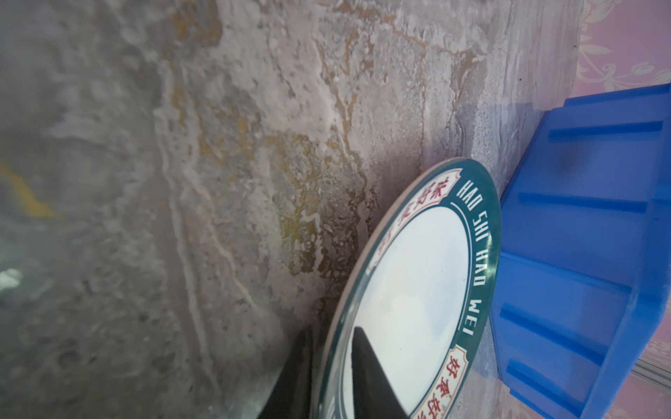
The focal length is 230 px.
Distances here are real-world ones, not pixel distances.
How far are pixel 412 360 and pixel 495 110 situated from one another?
0.183 metres

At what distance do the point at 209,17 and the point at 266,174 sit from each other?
0.130 ft

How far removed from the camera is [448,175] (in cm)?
11.5

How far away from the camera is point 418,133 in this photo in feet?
0.406

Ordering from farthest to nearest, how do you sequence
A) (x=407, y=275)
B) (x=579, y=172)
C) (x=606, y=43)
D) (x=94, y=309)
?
(x=606, y=43), (x=579, y=172), (x=407, y=275), (x=94, y=309)

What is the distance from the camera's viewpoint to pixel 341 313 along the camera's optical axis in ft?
0.245

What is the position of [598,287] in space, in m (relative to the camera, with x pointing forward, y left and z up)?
(0.149, -0.169, -0.049)

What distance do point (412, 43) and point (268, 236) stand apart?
10.3 centimetres

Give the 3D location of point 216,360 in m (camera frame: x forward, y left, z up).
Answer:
(0.074, 0.037, -0.046)

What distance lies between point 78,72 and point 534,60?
322 millimetres

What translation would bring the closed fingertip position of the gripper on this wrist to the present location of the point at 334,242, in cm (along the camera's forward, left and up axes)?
(0.3, -0.1, 3.7)

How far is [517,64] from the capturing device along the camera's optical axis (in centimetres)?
20.0

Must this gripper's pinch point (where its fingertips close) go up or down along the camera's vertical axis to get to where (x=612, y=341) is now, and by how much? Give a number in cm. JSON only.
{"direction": "down", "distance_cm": 4.1}

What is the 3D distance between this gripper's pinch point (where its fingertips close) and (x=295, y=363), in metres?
0.025

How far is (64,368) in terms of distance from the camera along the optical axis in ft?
0.174

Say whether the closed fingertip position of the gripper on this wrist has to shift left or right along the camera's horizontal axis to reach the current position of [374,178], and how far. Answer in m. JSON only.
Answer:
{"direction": "right", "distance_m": 0.020}

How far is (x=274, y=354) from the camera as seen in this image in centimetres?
8.7

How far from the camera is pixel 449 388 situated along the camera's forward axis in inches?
6.84

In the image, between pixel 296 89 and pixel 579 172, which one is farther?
pixel 579 172

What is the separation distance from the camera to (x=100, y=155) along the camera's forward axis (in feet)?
0.167

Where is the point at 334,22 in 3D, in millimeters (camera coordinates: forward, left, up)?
(82, 0, 59)

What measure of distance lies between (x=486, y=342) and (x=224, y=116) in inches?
14.13

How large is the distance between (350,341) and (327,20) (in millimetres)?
114

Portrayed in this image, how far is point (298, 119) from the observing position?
7.9cm

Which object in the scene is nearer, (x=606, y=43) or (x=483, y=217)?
(x=483, y=217)

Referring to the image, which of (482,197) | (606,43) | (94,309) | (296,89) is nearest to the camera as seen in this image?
(94,309)

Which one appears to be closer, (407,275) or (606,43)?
(407,275)
